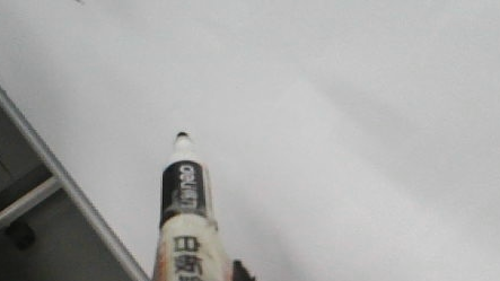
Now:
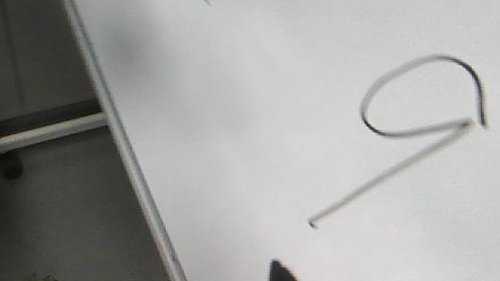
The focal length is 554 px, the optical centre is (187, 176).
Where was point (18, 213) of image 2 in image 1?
[43, 278]
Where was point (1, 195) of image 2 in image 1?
[22, 267]
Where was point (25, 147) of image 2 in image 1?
[26, 213]
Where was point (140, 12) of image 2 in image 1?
[31, 40]
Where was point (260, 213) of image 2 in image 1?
hidden
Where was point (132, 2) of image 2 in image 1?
[21, 33]
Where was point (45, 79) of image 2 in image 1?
[19, 140]
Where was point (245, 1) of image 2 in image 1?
out of view
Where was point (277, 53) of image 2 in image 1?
[157, 25]
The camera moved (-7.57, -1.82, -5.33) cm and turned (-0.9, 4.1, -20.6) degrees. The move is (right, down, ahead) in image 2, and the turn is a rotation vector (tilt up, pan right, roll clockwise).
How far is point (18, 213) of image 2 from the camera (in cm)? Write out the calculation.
In image 1: (43, 278)
Lens distortion: small
Without the rotation = (43, 278) rotated by (0.9, -4.1, 20.6) degrees = (-25, 206)
Parallax in x = -25 - 18 = -43 px
Pixels from centre = -25 - 187 = -212 px
Depth = (focal length · move right - pixels from centre · move ahead) / parallax = (554 · (-7.57) - (-212) · (-5.33)) / (-43) = (-4193.78 - 1129.96) / (-43) = -5323.74 / (-43) = 123.8 cm
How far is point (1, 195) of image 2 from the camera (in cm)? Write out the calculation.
In image 1: (22, 267)
Lens distortion: small
Without the rotation = (22, 267) rotated by (0.9, -4.1, 20.6) degrees = (-42, 188)
Parallax in x = -42 - 1 = -43 px
Pixels from centre = -42 - 187 = -229 px
Depth = (focal length · move right - pixels from centre · move ahead) / parallax = (554 · (-7.57) - (-229) · (-5.33)) / (-43) = (-4193.78 - 1220.57) / (-43) = -5414.35 / (-43) = 125.9 cm
